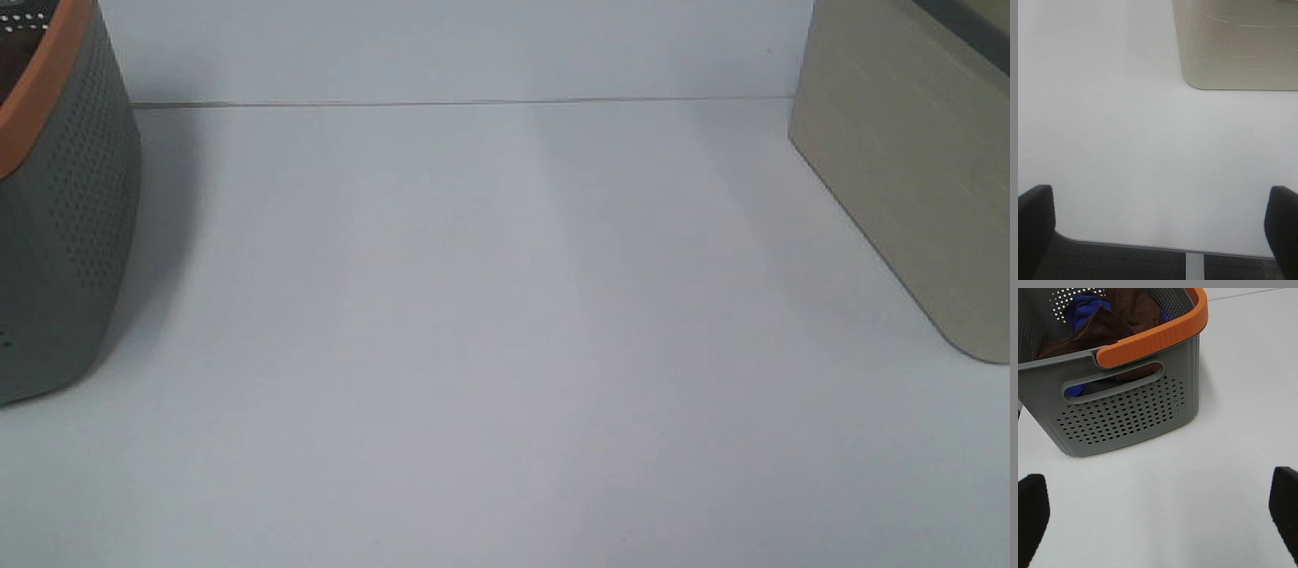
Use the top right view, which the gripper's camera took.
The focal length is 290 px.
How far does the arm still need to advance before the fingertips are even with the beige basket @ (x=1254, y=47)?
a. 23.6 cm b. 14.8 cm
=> a. 23.6 cm
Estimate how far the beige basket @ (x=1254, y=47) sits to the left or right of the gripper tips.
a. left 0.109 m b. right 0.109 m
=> b. right 0.109 m
